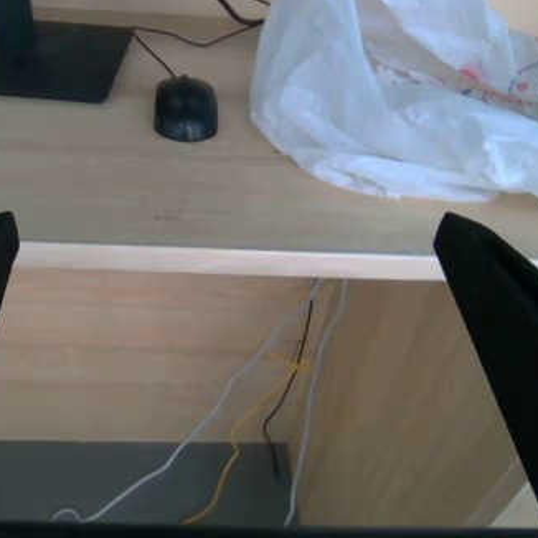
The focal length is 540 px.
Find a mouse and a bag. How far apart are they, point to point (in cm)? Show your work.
Mouse: pixel (185, 99), depth ≈ 41.8 cm
Bag: pixel (416, 101), depth ≈ 33.9 cm
Offset across the image ≈ 14.8 cm
Depth offset = 41.8 - 33.9 = 7.9 cm
Straight-line distance = sqrt(offset across the image^2 + depth offset^2) = sqrt(14.8^2 + 7.9^2) = 16.8 cm
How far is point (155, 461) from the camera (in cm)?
117.2
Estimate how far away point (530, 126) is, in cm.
30.3
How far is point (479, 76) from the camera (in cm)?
52.0
